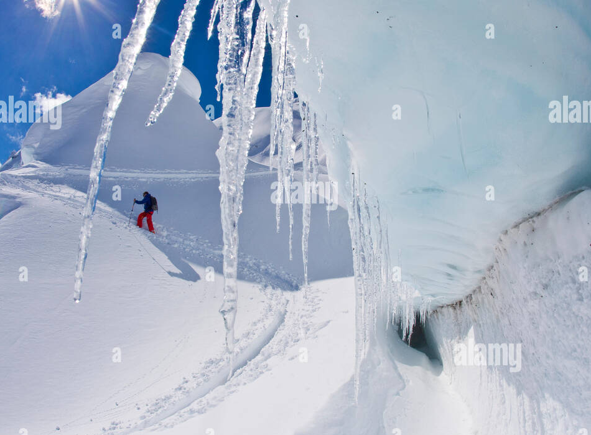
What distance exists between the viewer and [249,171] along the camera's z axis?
55.9 feet

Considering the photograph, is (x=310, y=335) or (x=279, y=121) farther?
(x=310, y=335)

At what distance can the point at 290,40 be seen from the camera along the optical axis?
2.60 m

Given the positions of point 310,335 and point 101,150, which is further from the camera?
point 310,335

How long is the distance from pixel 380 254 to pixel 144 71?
24435 millimetres

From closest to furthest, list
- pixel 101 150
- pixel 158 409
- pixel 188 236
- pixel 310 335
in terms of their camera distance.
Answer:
pixel 101 150 → pixel 158 409 → pixel 310 335 → pixel 188 236

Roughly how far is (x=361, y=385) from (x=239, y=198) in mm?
3107

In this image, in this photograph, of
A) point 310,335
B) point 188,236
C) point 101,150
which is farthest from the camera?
point 188,236

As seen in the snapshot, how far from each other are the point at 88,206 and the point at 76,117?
2176cm

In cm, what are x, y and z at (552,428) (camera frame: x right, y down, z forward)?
(185, 152, 268)

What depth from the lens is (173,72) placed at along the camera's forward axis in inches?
93.3

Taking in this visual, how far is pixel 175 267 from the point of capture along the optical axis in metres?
9.37

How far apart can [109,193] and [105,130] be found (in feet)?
40.9

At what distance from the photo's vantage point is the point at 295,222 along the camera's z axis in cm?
1372

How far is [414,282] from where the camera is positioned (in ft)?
16.9

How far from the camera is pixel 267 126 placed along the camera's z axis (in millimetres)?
39565

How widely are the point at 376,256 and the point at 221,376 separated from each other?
9.84 feet

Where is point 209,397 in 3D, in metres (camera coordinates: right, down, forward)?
(-1.13, 2.36, 4.99)

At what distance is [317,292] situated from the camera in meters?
9.19

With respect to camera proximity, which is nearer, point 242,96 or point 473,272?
point 242,96

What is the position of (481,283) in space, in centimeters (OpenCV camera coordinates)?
(198, 71, 401)

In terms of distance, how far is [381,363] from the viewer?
501 cm

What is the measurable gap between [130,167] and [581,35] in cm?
1669
